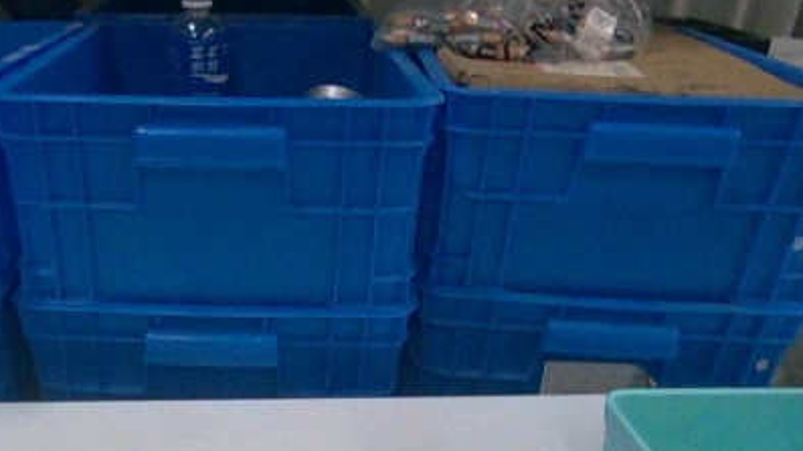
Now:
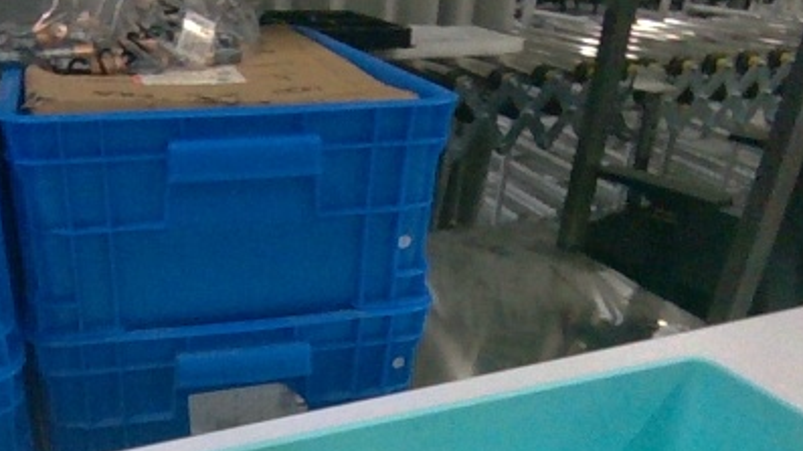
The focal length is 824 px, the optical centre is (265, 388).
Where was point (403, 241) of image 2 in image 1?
[798, 243]
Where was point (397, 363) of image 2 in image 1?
[761, 364]
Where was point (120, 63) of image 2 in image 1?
[523, 52]
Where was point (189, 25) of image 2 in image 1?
[592, 19]
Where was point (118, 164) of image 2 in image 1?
[538, 139]
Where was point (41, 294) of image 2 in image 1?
[439, 248]
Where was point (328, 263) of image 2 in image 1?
[713, 255]
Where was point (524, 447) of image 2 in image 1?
out of view
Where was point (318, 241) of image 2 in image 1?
[709, 232]
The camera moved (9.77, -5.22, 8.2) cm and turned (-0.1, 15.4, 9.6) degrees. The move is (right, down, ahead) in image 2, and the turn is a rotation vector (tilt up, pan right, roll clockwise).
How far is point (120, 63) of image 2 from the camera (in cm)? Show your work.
In image 1: (523, 52)
Lens distortion: small
Without the rotation = (523, 52) rotated by (0.1, -15.4, -9.6) degrees = (238, 44)
Shift in x = 238 - 120 = 118 px
Pixels from centre = 238 - 265 = -27 px
Depth = (focal length * move right - pixels from centre * move ahead) / shift = (824 * 9.77 - (-27) * 8.2) / 118 = (8050.48 - (-221.4)) / 118 = 8271.88 / 118 = 70.1 cm
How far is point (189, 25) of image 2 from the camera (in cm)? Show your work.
In image 1: (592, 19)
Lens distortion: small
Without the rotation = (592, 19) rotated by (0.1, -15.4, -9.6) degrees = (295, 9)
Shift in x = 295 - 189 = 106 px
Pixels from centre = 295 - 265 = 30 px
Depth = (focal length * move right - pixels from centre * move ahead) / shift = (824 * 9.77 - 30 * 8.2) / 106 = (8050.48 - 246) / 106 = 7804.48 / 106 = 73.6 cm
